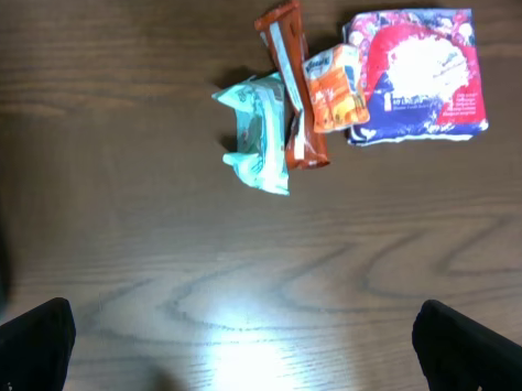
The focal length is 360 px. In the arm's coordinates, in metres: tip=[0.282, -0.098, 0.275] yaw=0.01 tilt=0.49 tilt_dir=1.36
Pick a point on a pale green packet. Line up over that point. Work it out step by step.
Pale green packet: pixel (254, 97)
Where the gripper would land: (209, 232)
Error right in the picture: about 0.039 m
Error up in the picture: about 0.129 m
Picture right, in the arm's axes = (cos(yaw), sin(yaw)) = (cos(0.01), sin(0.01)) = (1.000, 0.010)
Picture up, in the arm's axes = (-sin(yaw), cos(yaw)) = (-0.010, 1.000)
Move = error right * picture right + error up * picture up = 0.039 * (1.000, 0.010) + 0.129 * (-0.010, 1.000) = (0.038, 0.129) m
New position = tip + move = (0.282, -0.098) + (0.038, 0.129) = (0.320, 0.031) m
Length of the move = sqrt(0.038^2 + 0.129^2) = 0.134 m
Lined up before the move (within 0.02 m)? 0.134 >= 0.02, so no
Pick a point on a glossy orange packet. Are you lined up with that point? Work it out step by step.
Glossy orange packet: pixel (279, 25)
Where the gripper would land: (209, 232)
Error right in the picture: about 0.067 m
Error up in the picture: about 0.211 m
Picture right, in the arm's axes = (cos(yaw), sin(yaw)) = (cos(0.01), sin(0.01)) = (1.000, 0.010)
Picture up, in the arm's axes = (-sin(yaw), cos(yaw)) = (-0.010, 1.000)
Move = error right * picture right + error up * picture up = 0.067 * (1.000, 0.010) + 0.211 * (-0.010, 1.000) = (0.065, 0.212) m
New position = tip + move = (0.282, -0.098) + (0.065, 0.212) = (0.347, 0.114) m
Length of the move = sqrt(0.065^2 + 0.212^2) = 0.222 m
Lined up (within 0.02 m)? 0.222 >= 0.02, so no
